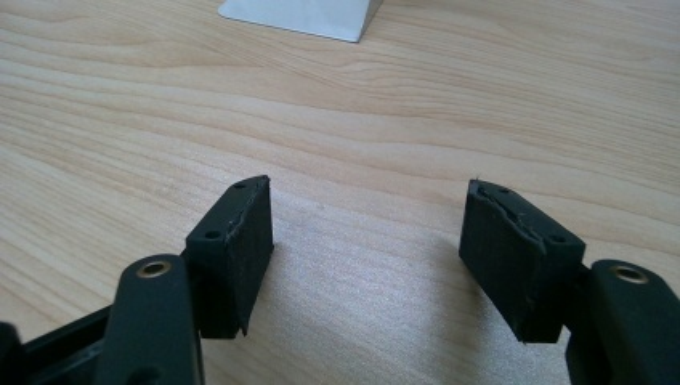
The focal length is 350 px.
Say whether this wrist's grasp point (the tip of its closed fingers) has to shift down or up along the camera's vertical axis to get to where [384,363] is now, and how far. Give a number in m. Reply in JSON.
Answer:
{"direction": "down", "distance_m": 0.037}

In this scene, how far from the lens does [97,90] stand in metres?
0.149

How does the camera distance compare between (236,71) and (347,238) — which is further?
(236,71)

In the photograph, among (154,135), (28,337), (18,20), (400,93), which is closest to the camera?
(28,337)

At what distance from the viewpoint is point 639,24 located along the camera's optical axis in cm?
20.0

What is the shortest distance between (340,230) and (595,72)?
0.155 m

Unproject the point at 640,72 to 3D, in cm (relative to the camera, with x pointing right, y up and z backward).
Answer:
(14.8, 5.9, -17.0)

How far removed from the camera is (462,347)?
0.091 meters

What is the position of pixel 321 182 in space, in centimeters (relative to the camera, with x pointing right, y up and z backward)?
(-0.6, 0.4, -12.3)

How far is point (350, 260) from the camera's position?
105 millimetres

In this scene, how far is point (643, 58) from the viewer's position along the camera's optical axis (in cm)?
17.9

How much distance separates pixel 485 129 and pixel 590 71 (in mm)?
78

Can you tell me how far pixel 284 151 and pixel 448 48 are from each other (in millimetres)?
107

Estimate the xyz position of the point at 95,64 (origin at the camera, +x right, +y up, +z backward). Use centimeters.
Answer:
(-11.4, 5.9, -16.1)

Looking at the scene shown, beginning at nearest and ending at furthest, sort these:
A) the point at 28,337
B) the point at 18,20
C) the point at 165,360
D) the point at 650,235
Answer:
the point at 165,360
the point at 28,337
the point at 650,235
the point at 18,20

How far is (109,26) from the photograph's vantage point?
0.598ft

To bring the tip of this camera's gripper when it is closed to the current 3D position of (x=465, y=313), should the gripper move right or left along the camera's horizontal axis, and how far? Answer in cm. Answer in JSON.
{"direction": "right", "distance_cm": 2.6}

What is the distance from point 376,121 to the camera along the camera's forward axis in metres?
0.143

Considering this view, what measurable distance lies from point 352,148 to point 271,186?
3.4 cm

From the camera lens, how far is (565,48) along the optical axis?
0.597 ft

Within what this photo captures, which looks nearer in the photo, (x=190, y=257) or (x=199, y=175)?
(x=190, y=257)

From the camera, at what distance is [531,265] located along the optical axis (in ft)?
0.221

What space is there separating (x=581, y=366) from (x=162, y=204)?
118 mm

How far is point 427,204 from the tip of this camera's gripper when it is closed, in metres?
0.022

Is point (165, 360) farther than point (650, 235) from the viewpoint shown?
No

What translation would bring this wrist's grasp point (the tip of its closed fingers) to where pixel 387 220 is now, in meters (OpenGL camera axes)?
(0.007, -0.003, -0.001)

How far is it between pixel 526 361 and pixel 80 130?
169 mm
